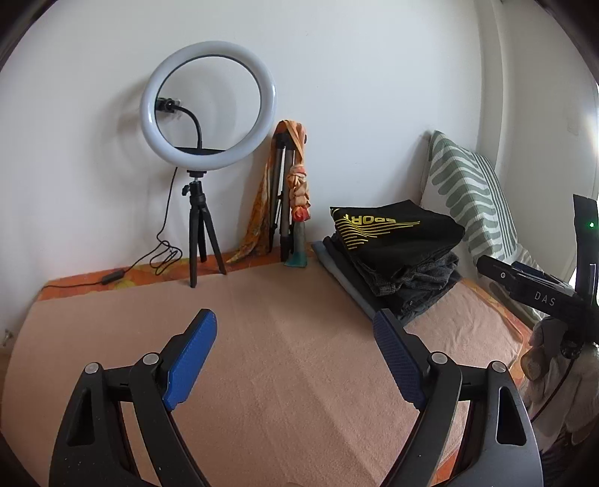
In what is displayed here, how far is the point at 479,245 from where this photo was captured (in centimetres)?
57.2

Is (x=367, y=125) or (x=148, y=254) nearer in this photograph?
(x=148, y=254)

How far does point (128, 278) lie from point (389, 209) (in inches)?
23.25

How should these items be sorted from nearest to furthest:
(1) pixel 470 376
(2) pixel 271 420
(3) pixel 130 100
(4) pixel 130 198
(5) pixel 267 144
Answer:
(1) pixel 470 376
(2) pixel 271 420
(3) pixel 130 100
(4) pixel 130 198
(5) pixel 267 144

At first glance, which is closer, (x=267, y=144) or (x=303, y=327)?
(x=303, y=327)

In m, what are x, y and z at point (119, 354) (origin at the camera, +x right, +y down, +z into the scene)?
(-0.273, 0.164, 0.250)

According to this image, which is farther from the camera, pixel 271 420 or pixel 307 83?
pixel 307 83

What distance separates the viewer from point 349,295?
0.45m

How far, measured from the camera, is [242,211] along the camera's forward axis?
1.664 ft

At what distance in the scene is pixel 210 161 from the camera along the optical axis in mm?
326

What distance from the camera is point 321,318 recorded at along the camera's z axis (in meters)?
0.39

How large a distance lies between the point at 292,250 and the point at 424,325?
1.067 ft

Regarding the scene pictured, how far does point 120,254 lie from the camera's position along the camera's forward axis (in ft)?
1.28

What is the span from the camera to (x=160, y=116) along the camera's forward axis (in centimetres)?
32.1

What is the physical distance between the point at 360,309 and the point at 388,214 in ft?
0.69

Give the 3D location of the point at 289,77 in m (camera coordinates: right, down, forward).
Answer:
(-0.015, -0.358, 0.392)

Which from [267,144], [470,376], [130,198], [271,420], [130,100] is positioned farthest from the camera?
[267,144]

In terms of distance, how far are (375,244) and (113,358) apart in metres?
0.49

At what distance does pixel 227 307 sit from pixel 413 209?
444 millimetres

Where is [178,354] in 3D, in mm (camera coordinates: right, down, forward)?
(-45, 40, 72)

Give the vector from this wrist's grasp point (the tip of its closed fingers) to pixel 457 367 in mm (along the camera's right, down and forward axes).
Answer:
(58, 8, -70)

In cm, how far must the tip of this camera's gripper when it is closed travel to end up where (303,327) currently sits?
25.8

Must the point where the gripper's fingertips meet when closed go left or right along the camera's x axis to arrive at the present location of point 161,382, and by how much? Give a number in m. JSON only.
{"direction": "left", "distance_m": 0.046}

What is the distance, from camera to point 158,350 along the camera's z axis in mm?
280

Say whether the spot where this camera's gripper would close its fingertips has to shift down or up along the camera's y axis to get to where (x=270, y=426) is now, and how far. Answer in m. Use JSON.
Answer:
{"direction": "down", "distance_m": 0.172}

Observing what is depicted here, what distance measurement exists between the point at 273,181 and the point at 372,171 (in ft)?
1.00

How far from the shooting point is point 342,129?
19.96 inches
